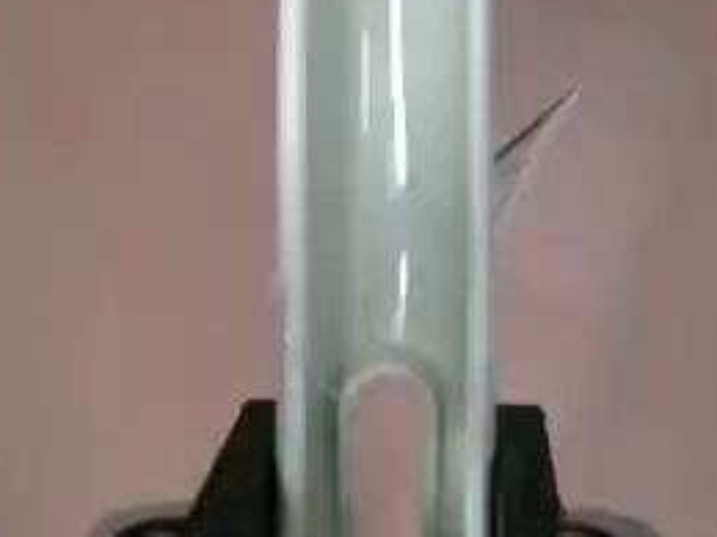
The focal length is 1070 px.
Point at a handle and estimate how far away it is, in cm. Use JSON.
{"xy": [384, 122], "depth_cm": 15.3}
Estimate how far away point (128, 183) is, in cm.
63.2
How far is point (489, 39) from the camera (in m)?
0.151
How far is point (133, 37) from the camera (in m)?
0.591
